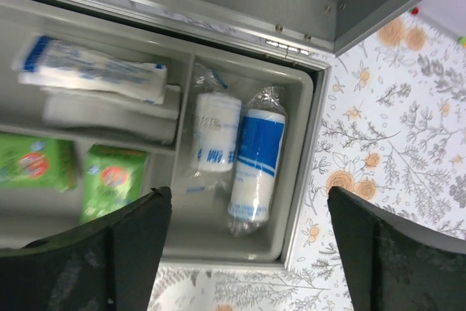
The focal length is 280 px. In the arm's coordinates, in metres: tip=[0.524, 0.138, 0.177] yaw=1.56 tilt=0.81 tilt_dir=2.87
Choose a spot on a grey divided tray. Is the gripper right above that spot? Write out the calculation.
Grey divided tray: at (21, 215)
Spot straight below the gripper: (224, 172)
Gap right in the picture ≈ -0.142 m
Gap up in the picture ≈ -0.025 m
Picture right, in the arm's axes = (cos(yaw), sin(yaw)) = (cos(1.56), sin(1.56)) = (0.011, 1.000)
Picture up, in the arm's axes = (-sin(yaw), cos(yaw)) = (-1.000, 0.011)
Move = gap right · picture right + gap up · picture up = -0.142 · (0.011, 1.000) + (-0.025) · (-1.000, 0.011) = (0.023, -0.142) m
New position = tip + move = (0.524, 0.138) + (0.023, -0.142) = (0.547, -0.004) m
Distance to move = √(0.023² + (-0.142)²) = 0.144 m
Lined up (within 0.02 m)? 0.144 ≥ 0.02, so no
